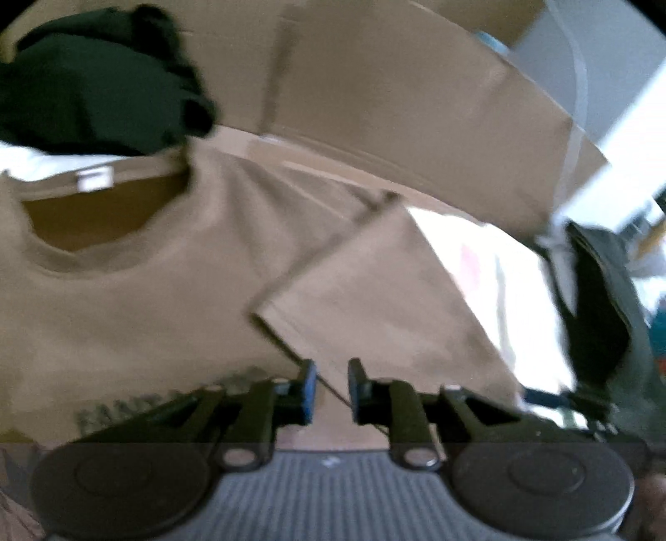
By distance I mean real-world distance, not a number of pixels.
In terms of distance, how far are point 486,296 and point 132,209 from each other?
338mm

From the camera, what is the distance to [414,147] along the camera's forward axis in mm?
318

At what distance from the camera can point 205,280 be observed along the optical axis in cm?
18.1

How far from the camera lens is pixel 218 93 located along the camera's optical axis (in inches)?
9.73

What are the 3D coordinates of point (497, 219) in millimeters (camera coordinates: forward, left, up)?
(407, -251, 109)

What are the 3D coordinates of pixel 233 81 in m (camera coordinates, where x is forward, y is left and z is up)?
(0.239, 0.096, 0.206)

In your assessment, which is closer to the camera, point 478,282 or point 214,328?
point 214,328

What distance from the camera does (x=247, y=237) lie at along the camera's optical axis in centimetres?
21.7

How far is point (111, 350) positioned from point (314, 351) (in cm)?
12.6

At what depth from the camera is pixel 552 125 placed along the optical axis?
0.262m

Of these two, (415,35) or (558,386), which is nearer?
(415,35)

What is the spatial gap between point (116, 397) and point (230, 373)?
71 mm

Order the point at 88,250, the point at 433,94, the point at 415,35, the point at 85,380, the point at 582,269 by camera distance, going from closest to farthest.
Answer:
the point at 85,380
the point at 88,250
the point at 415,35
the point at 433,94
the point at 582,269

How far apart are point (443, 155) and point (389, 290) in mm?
204

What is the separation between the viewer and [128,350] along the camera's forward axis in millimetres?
145

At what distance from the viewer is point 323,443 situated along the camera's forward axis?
16.4cm

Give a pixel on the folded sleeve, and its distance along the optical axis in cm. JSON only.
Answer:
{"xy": [375, 291], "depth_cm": 23.4}

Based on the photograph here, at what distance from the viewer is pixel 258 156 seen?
0.272 metres
